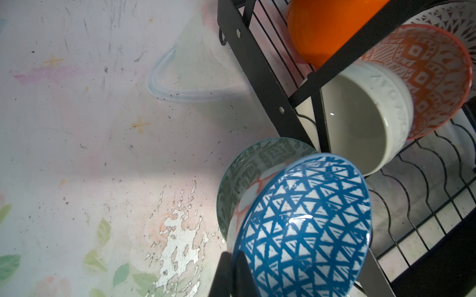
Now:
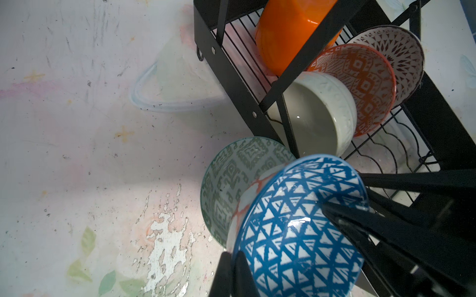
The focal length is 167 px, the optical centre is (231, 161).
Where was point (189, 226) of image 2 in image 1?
[203, 225]
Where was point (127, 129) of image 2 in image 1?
[143, 120]
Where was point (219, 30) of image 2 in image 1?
[247, 8]
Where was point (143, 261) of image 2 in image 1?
[156, 256]
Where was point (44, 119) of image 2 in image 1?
[63, 106]
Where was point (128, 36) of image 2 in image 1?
[146, 17]
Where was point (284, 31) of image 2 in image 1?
[326, 8]
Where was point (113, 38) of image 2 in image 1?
[131, 19]
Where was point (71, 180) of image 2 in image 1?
[88, 170]
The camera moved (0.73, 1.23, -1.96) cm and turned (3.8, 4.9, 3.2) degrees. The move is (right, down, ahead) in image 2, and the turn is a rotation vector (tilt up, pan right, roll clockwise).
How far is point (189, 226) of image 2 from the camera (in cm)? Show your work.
Same point in image 1: (203, 225)
Lens distortion: small, but non-square pixels can throw off triangulation
Depth by eye ≈ 23.2 cm
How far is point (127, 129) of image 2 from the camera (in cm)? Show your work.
Same point in image 1: (143, 120)
Lens distortion: small
Without the rotation = (143, 120) rotated by (-3.8, -4.9, -3.2) degrees = (123, 135)
Shift in y = 135 - 129 = 6 px, too small to triangulate
Depth by eye ≈ 23.8 cm
